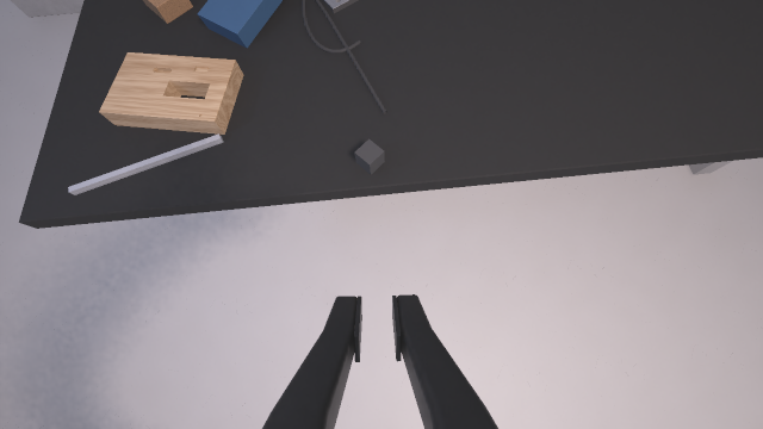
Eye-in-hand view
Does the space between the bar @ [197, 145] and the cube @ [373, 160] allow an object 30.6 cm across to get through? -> Nope
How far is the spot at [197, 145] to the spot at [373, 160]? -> 25.1 cm
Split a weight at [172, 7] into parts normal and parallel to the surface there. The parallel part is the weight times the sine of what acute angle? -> 90 degrees
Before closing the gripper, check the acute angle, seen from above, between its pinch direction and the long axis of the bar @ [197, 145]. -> 22 degrees
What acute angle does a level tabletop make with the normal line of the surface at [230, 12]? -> 81 degrees
